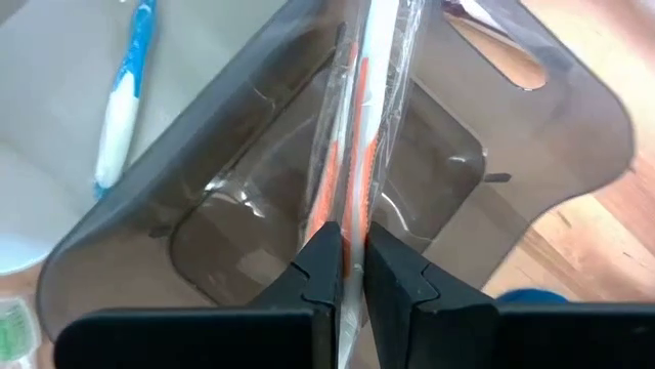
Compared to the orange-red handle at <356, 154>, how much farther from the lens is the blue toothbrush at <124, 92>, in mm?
about 77 mm
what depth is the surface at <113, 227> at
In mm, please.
about 184 mm
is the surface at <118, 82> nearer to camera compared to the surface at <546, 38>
yep
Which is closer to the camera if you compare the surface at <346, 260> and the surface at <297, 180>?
the surface at <346, 260>
